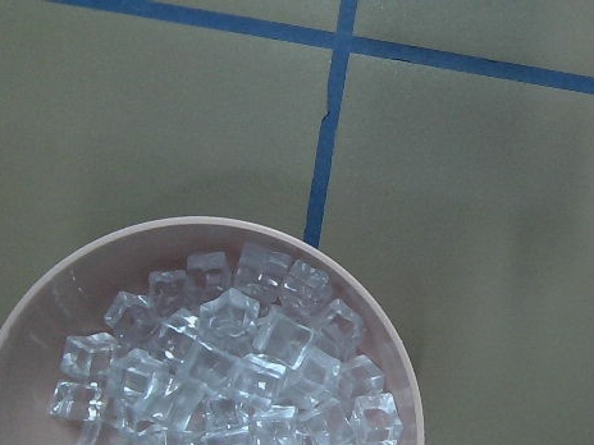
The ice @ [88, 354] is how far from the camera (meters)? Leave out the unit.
0.310
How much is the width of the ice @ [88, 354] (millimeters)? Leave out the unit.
23
